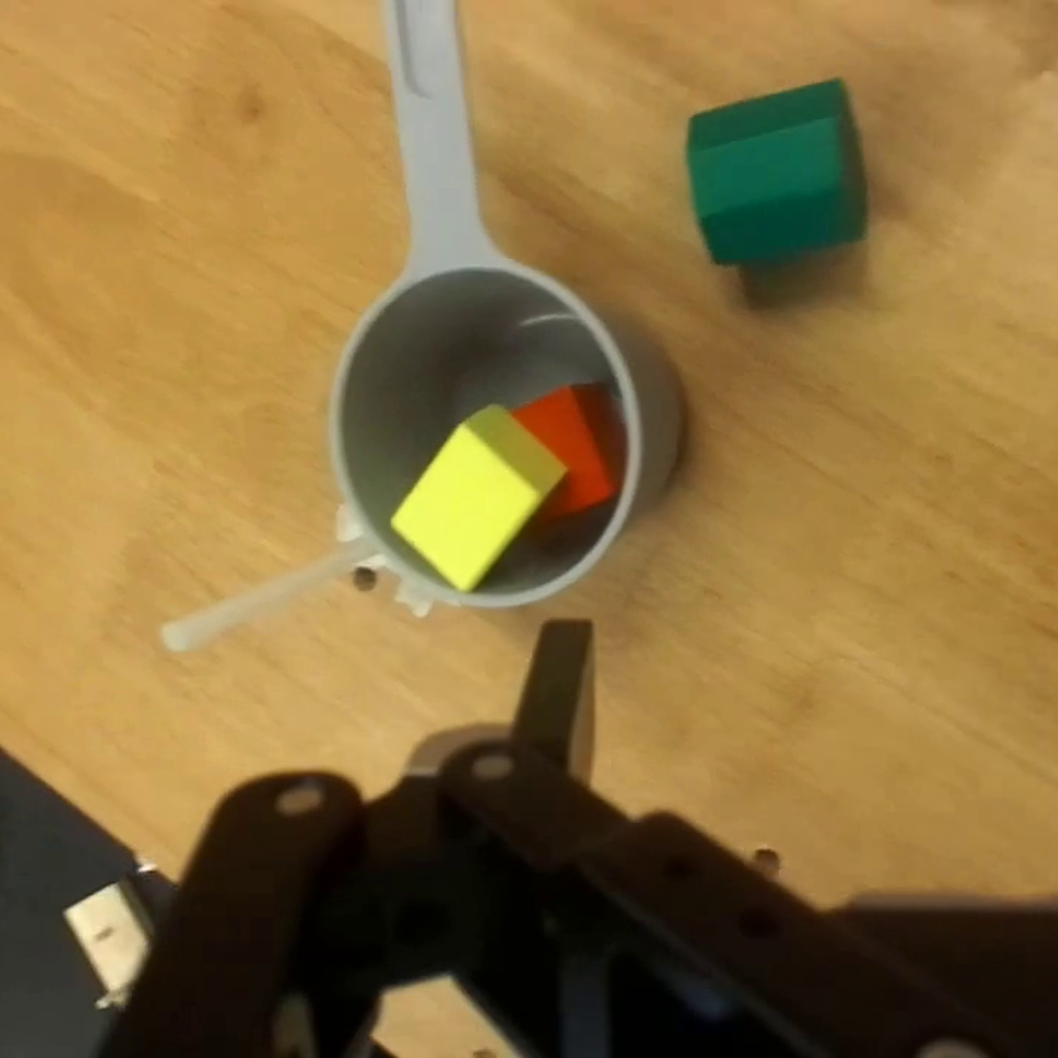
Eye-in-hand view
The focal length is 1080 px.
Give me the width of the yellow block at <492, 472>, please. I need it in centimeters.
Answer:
2.8cm
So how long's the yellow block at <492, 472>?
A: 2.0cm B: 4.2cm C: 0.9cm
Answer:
B
